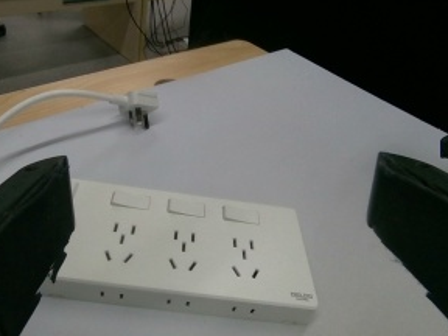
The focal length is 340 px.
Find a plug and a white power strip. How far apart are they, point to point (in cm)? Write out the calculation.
Plug: pixel (140, 105), depth ≈ 35.7 cm
White power strip: pixel (176, 252), depth ≈ 23.6 cm
Difference across the image ≈ 12.6 cm
Depth difference = 35.7 - 23.6 = 12.1 cm
Distance = sqrt(difference across the image^2 + depth difference^2) = sqrt(12.6^2 + 12.1^2) = 17.5 cm
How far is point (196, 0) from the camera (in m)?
1.423
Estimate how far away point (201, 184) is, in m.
0.324
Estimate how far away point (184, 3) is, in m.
1.861
